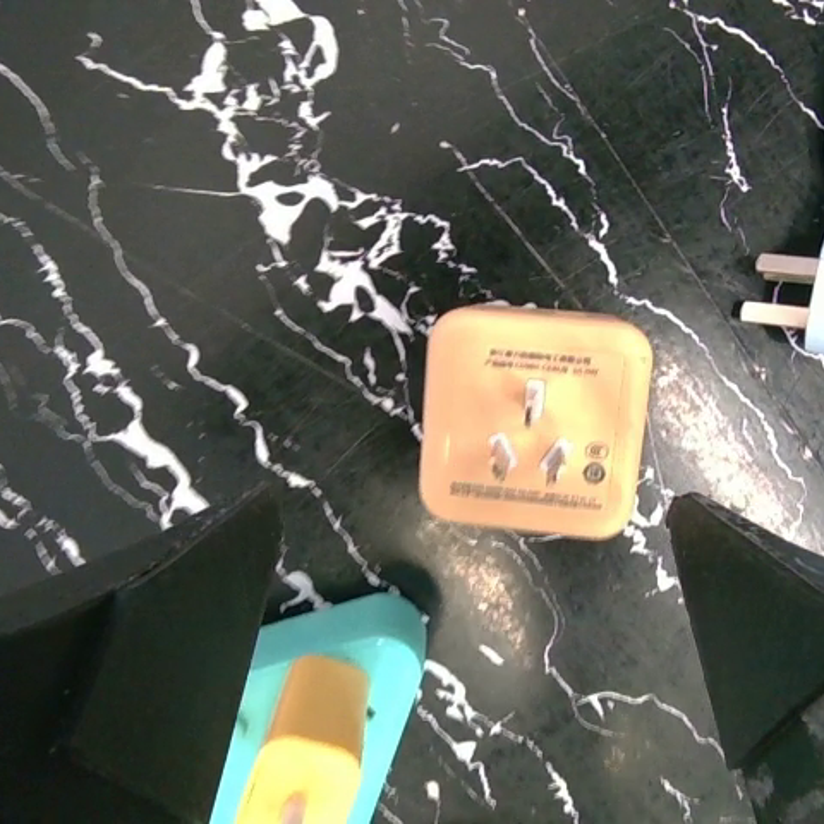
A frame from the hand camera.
(1) Does the orange cube adapter near (533, 424) appear on the left or right relative to the tool tip?
Solution: right
(2) Test item: indicate whether the yellow plug near (316, 721) is located left or right of the gripper.
Solution: left
(3) How far past the fingertips, in the pointing direction, is the orange cube adapter near (533, 424), in centimetres?
Solution: about 2.6 cm
